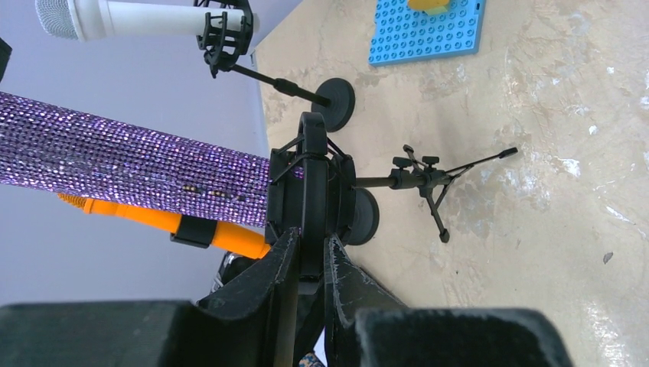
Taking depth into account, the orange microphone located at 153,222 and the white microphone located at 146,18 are 23.3 centimeters apart.
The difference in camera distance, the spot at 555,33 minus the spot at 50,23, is 8.4 centimeters.
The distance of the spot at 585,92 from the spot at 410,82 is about 24.8 centimeters.
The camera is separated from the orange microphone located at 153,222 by 34.9 centimeters.
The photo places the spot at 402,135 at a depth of 56.6 centimeters.
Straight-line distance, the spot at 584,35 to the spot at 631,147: 15.0 centimeters.
